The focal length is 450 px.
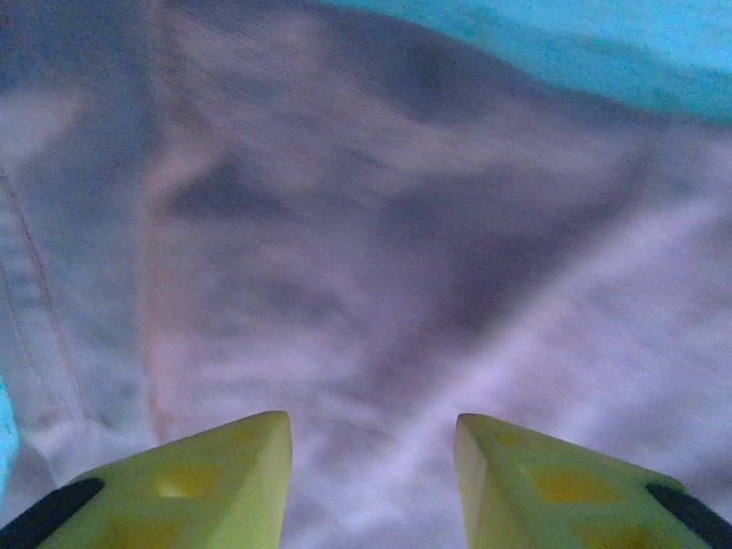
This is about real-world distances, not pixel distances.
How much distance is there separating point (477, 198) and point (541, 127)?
0.070ft

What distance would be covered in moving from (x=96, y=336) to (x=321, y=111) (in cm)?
8.7

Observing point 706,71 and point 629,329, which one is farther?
point 629,329

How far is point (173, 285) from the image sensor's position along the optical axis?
117 mm

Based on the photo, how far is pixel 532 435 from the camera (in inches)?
3.09

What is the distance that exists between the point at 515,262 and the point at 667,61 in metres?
0.055

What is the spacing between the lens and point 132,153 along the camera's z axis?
0.104 m

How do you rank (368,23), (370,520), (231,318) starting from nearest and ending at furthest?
(368,23)
(231,318)
(370,520)

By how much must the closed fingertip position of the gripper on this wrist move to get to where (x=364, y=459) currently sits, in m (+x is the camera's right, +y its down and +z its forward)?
(-0.002, 0.024, 0.046)

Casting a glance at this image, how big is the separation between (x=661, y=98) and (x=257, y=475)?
0.378ft

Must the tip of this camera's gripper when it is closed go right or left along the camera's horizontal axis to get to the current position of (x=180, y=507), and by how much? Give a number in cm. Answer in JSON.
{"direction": "left", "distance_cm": 2.6}

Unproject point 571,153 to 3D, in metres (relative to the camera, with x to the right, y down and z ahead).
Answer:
(0.049, -0.029, 0.105)

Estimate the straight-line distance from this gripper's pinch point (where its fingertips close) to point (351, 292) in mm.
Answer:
39

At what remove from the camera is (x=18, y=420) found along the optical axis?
0.133 metres

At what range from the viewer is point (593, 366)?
0.127 m

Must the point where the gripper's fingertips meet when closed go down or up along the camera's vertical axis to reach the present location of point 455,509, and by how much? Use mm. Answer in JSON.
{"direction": "down", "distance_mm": 45}

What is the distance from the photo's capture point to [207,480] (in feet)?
0.231

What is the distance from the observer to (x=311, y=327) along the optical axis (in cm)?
12.2

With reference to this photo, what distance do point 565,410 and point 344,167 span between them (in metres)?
0.097

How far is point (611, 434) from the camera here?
137mm

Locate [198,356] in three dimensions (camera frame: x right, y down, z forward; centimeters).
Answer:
(-4.7, 2.3, 12.5)

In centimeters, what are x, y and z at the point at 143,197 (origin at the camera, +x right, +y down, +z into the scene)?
(-5.4, -1.9, 10.8)

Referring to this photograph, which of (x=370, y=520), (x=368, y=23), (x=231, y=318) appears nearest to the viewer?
(x=368, y=23)

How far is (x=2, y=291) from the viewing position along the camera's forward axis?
117mm

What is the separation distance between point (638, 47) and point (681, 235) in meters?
0.048

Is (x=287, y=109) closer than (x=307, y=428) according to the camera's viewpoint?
Yes

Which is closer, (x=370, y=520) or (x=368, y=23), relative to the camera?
(x=368, y=23)
